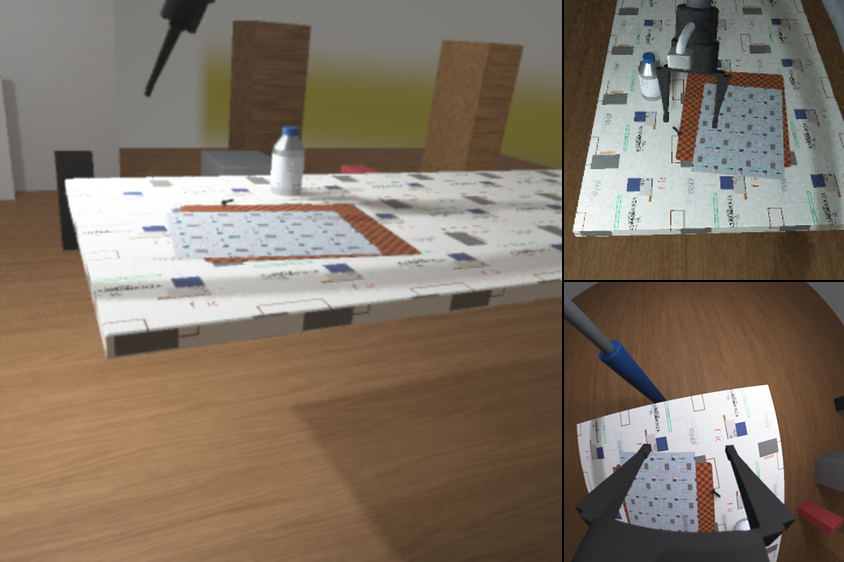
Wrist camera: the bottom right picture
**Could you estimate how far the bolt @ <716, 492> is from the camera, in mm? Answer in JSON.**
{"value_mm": 310}

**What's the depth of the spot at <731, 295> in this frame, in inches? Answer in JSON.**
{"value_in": 50}

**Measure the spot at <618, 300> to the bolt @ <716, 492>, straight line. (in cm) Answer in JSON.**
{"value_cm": 266}

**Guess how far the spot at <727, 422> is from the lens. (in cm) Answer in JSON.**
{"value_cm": 34}

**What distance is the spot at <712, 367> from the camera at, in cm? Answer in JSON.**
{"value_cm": 112}

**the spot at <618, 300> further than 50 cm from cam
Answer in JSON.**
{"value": true}

